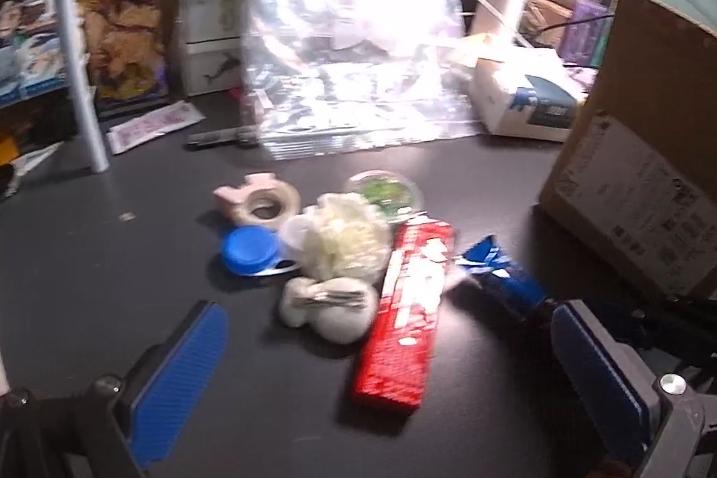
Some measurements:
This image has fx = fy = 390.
Input: How far is the red carton at column 408, row 318 to the blue lid at column 251, row 249, in mm? Number only.
Output: 92
Input: What width must the gripper clear to close on the cream pompom, in mm? Number only.
Output: 48
Input: Please report the distance between the lens and the dark desk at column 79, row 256. [mm] Number only.
Output: 181
Input: Based on this photo, what's the distance between the white plush at column 330, row 306 and the cream pompom at column 345, row 234, in mm? Number only.
Output: 40
Input: How far from the camera would you say the red carton is, in mm? Number only.
Output: 181
Input: The white plush or the tape roll, farther from camera?
Output: tape roll
